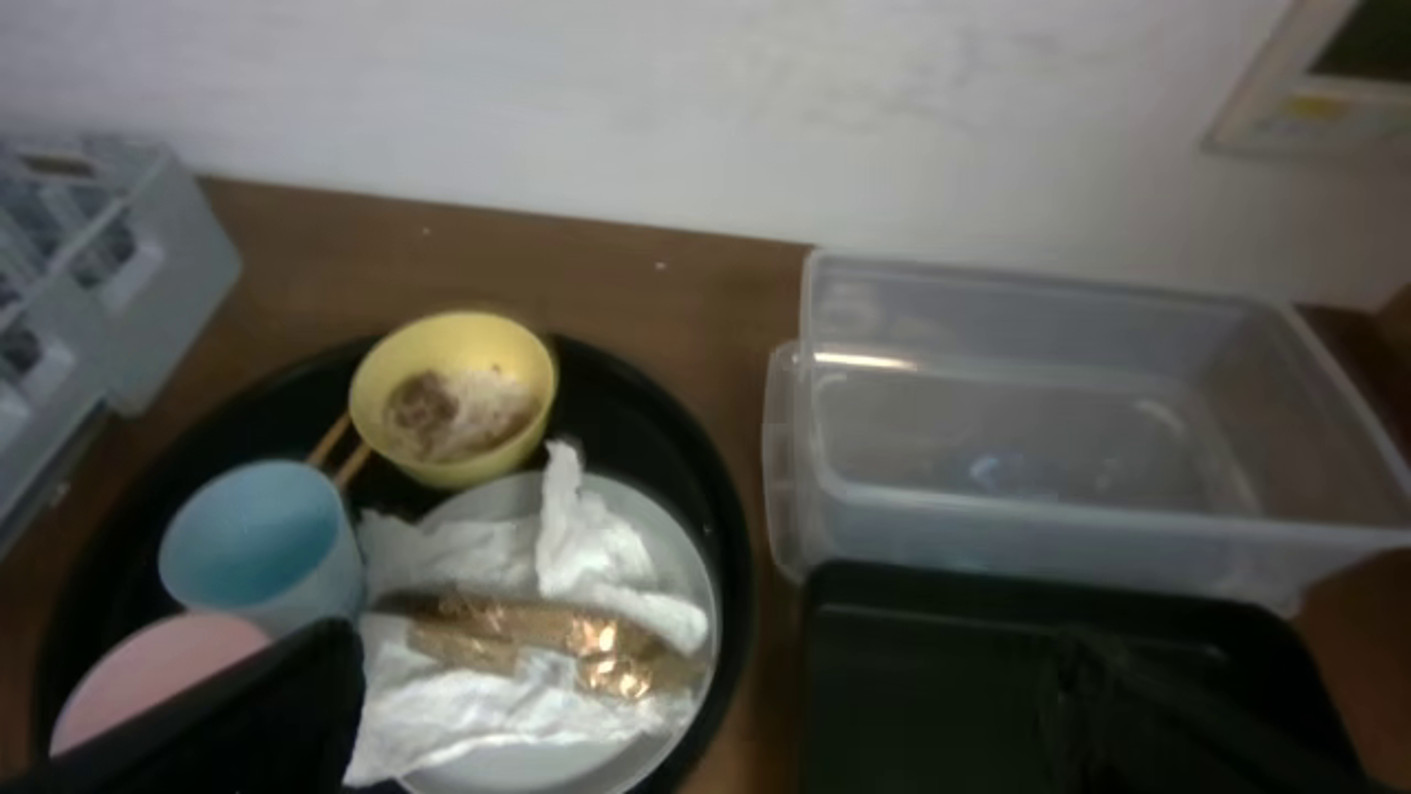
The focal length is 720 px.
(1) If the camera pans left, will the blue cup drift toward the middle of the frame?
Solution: yes
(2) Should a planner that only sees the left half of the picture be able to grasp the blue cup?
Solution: yes
